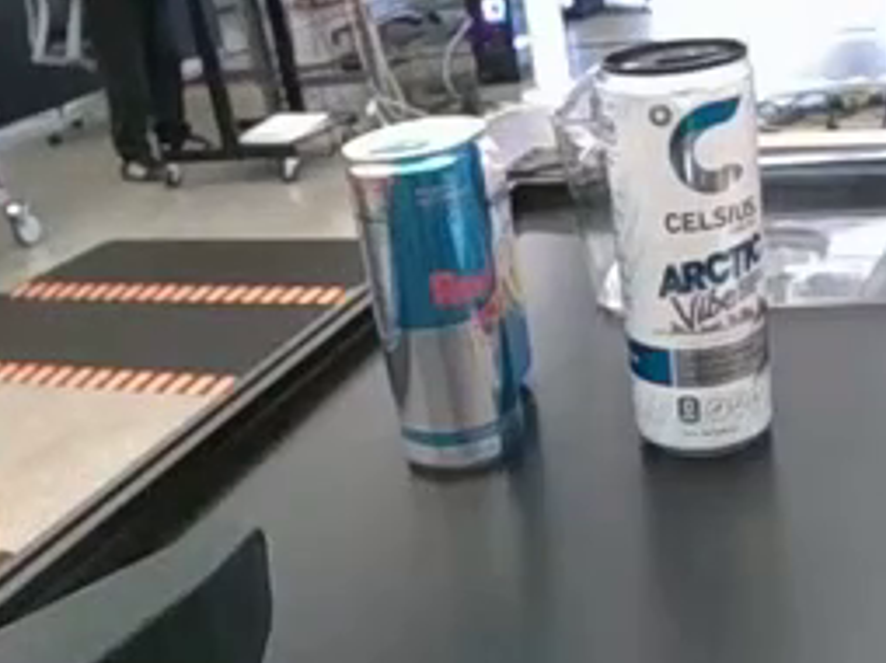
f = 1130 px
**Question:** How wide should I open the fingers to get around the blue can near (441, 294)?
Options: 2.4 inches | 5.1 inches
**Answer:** 2.4 inches

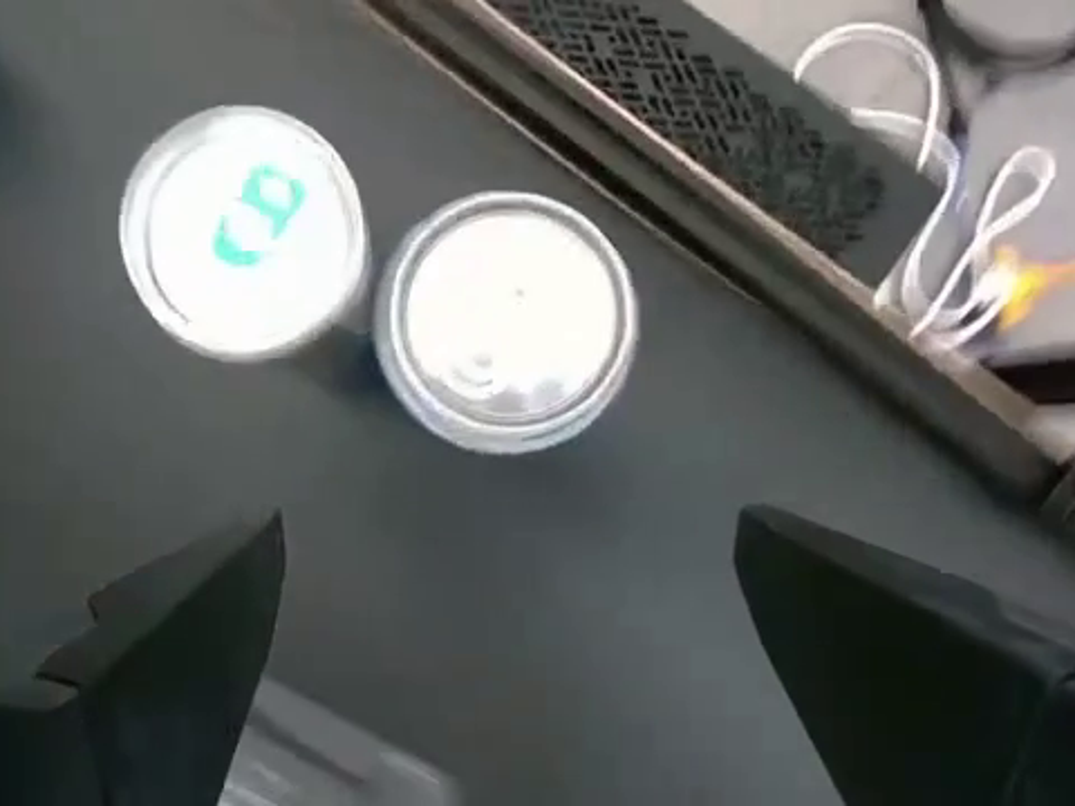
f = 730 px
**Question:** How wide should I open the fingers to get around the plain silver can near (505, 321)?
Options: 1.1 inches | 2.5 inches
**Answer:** 2.5 inches

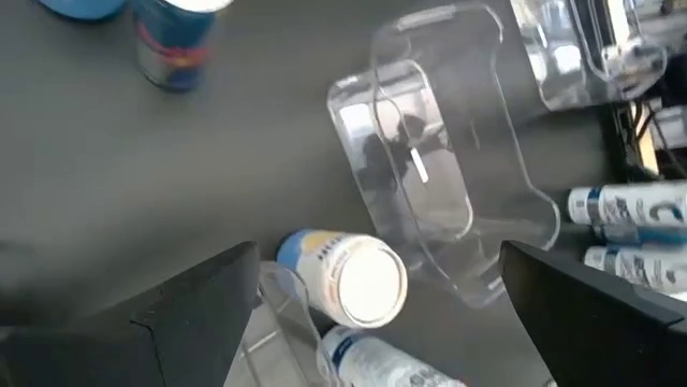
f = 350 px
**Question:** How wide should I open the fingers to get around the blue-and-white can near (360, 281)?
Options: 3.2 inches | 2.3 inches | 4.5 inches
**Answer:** 3.2 inches

